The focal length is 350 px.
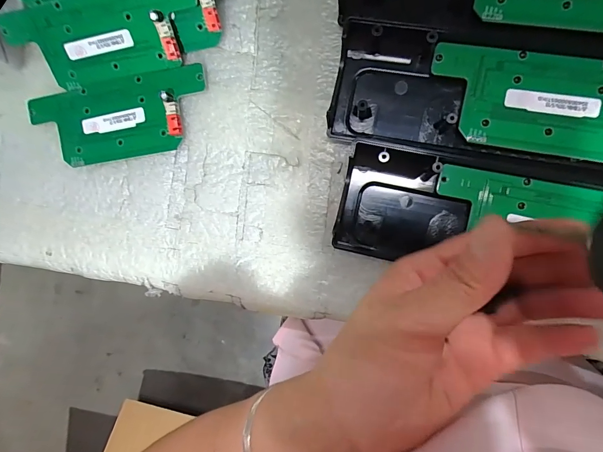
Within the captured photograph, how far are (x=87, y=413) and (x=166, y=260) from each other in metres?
1.209

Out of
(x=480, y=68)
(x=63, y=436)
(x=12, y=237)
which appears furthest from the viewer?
(x=63, y=436)

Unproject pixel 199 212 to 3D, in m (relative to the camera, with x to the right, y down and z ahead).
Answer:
(-0.071, -0.009, 0.245)

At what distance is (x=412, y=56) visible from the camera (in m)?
0.212

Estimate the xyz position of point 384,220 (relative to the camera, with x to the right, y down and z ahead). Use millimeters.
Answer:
(53, -4, 222)

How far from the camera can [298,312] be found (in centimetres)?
23.9

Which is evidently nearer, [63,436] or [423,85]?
[423,85]

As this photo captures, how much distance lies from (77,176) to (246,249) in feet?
0.456

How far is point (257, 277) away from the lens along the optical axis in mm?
239

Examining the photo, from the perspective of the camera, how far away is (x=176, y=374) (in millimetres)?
1139

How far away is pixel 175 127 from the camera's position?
0.237 meters

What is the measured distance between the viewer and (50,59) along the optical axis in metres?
0.244

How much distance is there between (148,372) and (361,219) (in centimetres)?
117.6

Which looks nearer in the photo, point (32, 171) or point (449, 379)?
point (449, 379)

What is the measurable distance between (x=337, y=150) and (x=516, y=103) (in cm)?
10.5

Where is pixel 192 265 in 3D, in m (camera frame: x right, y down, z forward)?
(-0.077, 0.028, 0.246)

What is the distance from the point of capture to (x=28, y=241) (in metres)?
0.273

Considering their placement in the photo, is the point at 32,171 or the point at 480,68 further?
the point at 32,171

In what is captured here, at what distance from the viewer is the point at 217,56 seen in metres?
0.239

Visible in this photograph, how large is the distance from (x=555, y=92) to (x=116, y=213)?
292mm

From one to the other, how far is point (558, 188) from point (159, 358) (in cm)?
120.6

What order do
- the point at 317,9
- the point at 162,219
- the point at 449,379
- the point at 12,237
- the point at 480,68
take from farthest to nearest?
the point at 12,237 → the point at 162,219 → the point at 317,9 → the point at 480,68 → the point at 449,379

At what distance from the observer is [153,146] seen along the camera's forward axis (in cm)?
24.9
